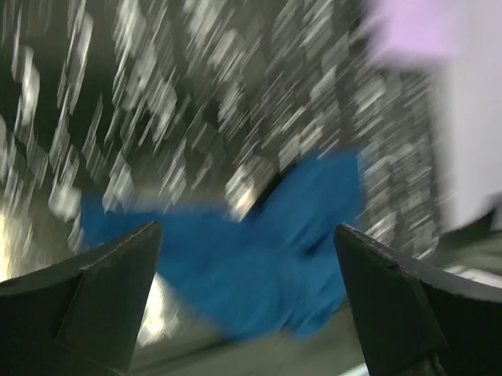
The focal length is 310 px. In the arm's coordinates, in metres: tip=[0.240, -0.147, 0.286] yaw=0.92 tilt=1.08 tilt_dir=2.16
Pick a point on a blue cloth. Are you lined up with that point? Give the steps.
Blue cloth: at (260, 274)
Spot straight below the gripper: (136, 226)
Gap right in the image ≈ 0.166 m
Gap up in the image ≈ -0.066 m
Image right, in the arm's axes = (cos(yaw), sin(yaw)) = (cos(0.92), sin(0.92)) = (0.606, 0.796)
Image up, in the arm's axes = (-sin(yaw), cos(yaw)) = (-0.796, 0.606)
Move = gap right × image right + gap up × image up = 0.166 × (0.606, 0.796) + (-0.066) × (-0.796, 0.606) = (0.153, 0.092) m
Target = tip + move = (0.240, -0.147) + (0.153, 0.092) = (0.393, -0.055) m
Distance to move = √(0.153² + 0.092²) = 0.179 m
Lined up (within 0.02 m)? 0.179 ≥ 0.02, so no
